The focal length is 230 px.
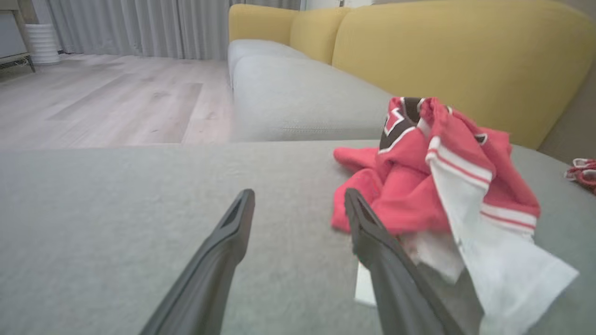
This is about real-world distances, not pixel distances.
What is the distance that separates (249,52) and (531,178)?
147.6 centimetres

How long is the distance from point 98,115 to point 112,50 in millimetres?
2308

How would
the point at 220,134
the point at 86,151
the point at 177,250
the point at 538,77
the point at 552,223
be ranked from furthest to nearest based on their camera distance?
the point at 220,134
the point at 538,77
the point at 86,151
the point at 552,223
the point at 177,250

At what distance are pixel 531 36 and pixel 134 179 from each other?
32.12 inches

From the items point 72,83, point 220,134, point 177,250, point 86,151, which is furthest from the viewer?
point 72,83

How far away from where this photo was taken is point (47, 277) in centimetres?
13.3

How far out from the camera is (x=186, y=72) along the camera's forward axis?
90.33 inches

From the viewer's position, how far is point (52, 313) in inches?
4.61

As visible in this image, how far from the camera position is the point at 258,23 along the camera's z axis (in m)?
2.30

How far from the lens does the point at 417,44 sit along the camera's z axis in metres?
0.79

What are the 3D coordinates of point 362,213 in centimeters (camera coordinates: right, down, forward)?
(2.5, 1.4, 8.9)

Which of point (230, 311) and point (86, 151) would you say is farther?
point (86, 151)

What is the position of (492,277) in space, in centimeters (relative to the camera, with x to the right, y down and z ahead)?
(11.9, 6.1, 13.4)

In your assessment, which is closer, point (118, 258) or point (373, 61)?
point (118, 258)

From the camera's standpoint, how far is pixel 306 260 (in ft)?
0.53

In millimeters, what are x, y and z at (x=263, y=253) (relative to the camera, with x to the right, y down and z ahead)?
(-25, 54, 163)

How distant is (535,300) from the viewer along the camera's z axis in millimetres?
141

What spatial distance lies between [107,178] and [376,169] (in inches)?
10.34

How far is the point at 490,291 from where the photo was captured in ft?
0.41

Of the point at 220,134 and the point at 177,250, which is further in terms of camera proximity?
the point at 220,134

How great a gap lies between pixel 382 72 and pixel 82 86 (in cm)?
208.6

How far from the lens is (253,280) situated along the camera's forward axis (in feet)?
0.48

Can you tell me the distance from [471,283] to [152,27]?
12.399 ft
